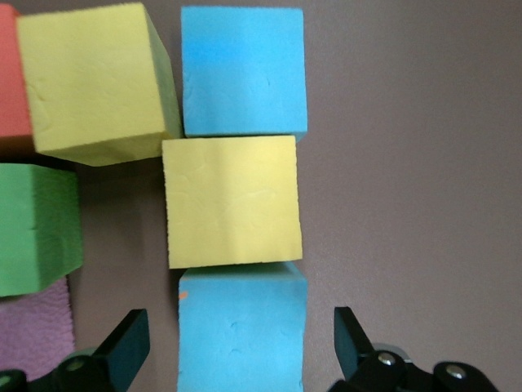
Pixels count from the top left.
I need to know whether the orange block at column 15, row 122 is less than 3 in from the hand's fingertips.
no
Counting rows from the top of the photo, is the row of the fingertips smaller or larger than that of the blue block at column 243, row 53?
larger
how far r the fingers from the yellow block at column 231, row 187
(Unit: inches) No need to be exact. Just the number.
3
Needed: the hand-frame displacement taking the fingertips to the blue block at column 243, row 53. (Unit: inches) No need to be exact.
right 0 / up 5 / forward 0
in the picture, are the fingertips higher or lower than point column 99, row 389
higher
